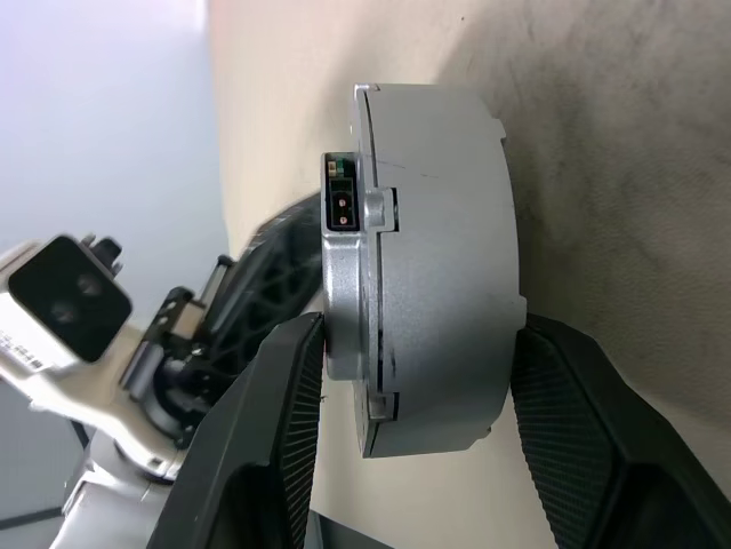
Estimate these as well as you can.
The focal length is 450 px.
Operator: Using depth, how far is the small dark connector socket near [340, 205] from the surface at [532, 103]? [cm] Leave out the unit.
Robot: 5.2
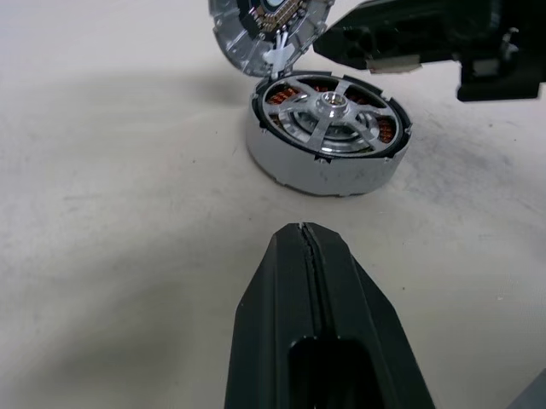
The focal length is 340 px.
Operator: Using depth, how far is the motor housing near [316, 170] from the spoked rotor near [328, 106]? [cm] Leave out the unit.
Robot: 5.0
